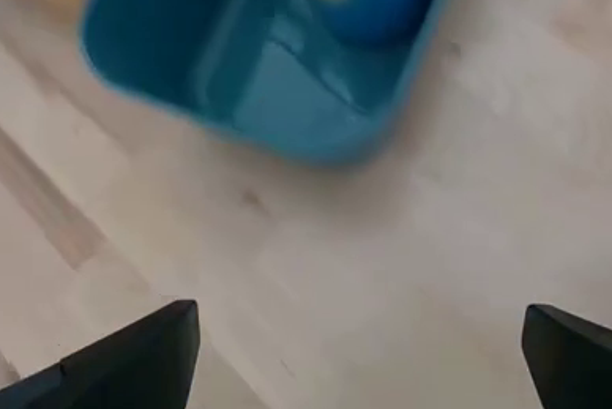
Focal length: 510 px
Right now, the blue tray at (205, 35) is 22.8 cm from the gripper tips.
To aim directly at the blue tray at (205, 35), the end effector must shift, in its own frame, up.
